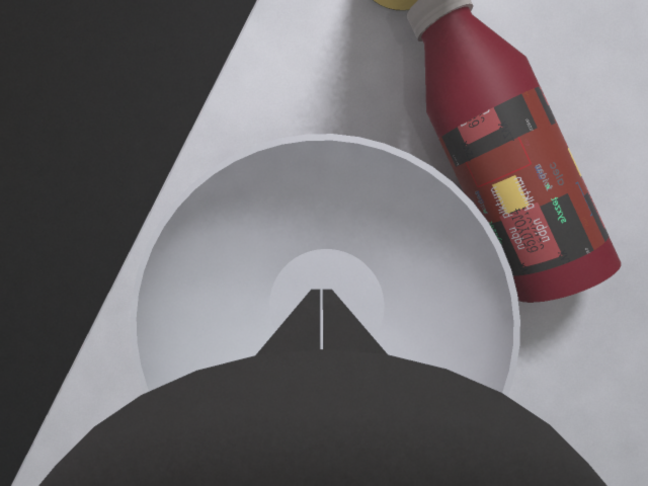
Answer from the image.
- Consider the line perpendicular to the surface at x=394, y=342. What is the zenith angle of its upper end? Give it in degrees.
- 32°
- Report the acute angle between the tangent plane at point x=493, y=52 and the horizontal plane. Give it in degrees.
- 27°
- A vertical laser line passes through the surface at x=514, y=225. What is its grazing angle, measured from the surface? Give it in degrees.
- 48°
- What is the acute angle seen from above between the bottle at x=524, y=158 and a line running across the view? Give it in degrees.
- 64°
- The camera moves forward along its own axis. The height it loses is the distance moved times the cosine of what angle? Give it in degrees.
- 5°
